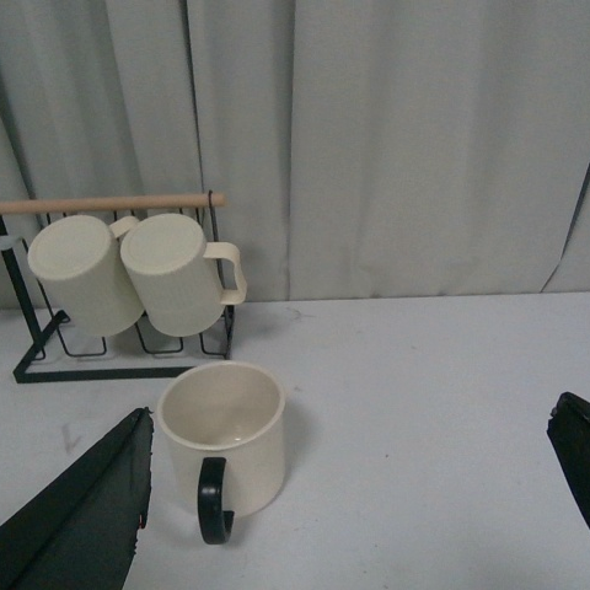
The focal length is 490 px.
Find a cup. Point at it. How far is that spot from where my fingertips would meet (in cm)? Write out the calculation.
Where the fingertips would meet: at (330, 410), depth: about 10.0 cm
Cup: at (219, 414), depth: about 42.6 cm
Ahead = object depth - fingertip depth = 42.6 - 10.0 = 32.6 cm
Right of the fingertips: about -7.1 cm
Down from the fingertips: about 7.7 cm
Distance = sqrt(ahead^2 + right^2 + down^2) = sqrt(32.6^2 + (-7.1)^2 + 7.7^2) = 34.2 cm
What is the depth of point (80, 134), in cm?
50.4
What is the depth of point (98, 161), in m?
0.528
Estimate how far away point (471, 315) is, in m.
0.622
